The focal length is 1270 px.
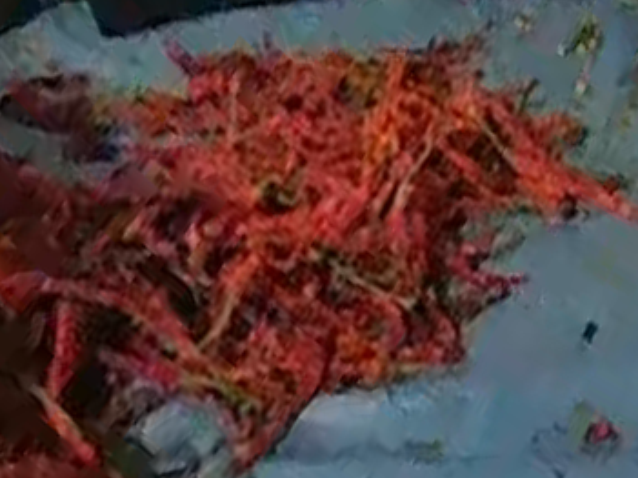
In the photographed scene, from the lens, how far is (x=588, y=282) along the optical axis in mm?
839

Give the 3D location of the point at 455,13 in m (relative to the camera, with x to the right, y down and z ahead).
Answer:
(0.128, -0.213, 1.184)

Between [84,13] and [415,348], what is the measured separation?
20.77 inches

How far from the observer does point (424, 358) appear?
0.788m

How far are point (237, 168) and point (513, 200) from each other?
0.194 meters

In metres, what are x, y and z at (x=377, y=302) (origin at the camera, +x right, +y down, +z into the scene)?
(0.037, 0.040, 0.817)

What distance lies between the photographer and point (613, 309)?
816mm

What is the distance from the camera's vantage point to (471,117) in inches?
36.33

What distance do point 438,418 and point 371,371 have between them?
53mm

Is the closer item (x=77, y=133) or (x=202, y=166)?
(x=202, y=166)

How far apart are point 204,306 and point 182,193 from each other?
0.289 ft

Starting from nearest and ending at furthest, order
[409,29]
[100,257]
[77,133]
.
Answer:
[100,257] < [77,133] < [409,29]

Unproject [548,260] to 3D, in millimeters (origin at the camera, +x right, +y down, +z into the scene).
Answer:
(156, 16, 862)

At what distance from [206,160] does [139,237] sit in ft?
0.217

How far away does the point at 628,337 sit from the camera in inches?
31.36

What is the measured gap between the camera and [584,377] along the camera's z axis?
76.8cm

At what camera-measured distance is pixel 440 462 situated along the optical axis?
741 mm

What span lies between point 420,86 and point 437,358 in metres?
0.261

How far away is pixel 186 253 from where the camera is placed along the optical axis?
844 millimetres

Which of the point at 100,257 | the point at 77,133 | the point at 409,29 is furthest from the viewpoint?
the point at 409,29

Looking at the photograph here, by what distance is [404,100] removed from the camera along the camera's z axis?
0.932 metres

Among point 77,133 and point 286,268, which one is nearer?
point 286,268

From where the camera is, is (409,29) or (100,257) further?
(409,29)
